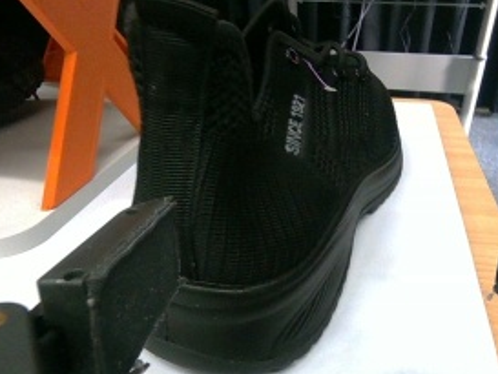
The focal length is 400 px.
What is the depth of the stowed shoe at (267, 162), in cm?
17.4
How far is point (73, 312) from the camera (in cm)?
6.2
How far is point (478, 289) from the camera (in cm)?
18.8
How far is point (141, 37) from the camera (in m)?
0.105
